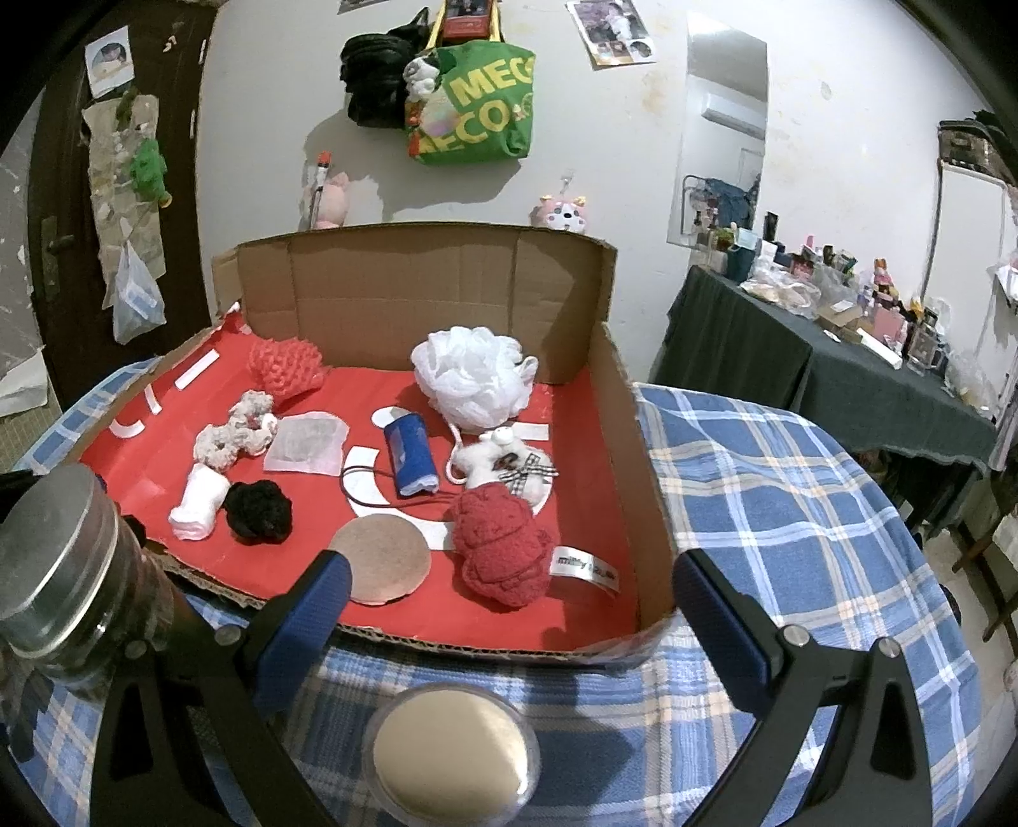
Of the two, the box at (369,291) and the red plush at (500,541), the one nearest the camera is the red plush.
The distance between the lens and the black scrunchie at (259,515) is 17 centimetres.
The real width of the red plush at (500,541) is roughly 4 centimetres.
